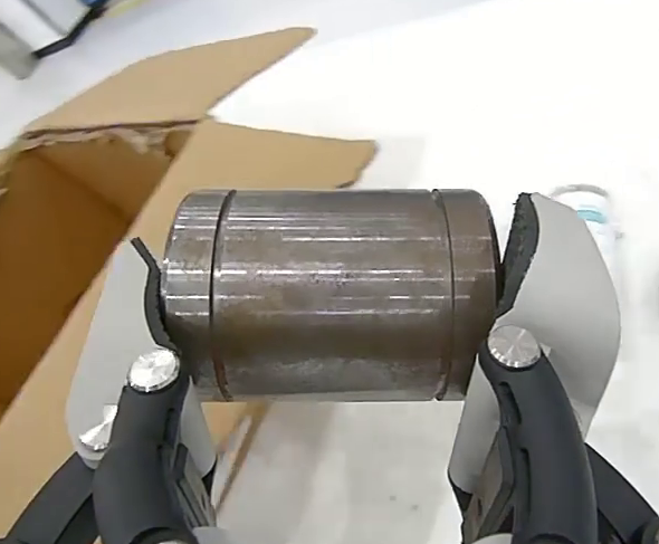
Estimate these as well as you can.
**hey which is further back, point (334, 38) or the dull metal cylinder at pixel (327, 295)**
Point (334, 38).

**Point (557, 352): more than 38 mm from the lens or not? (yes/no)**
Yes.

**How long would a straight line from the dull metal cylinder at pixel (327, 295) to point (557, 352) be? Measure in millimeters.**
About 44 mm.

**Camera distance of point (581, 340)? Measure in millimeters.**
About 90 mm.

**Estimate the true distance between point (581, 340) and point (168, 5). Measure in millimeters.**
About 4067 mm.

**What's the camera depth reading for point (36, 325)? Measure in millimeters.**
About 548 mm.

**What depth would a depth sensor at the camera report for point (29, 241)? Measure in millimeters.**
About 530 mm.

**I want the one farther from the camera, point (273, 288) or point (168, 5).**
Point (168, 5).

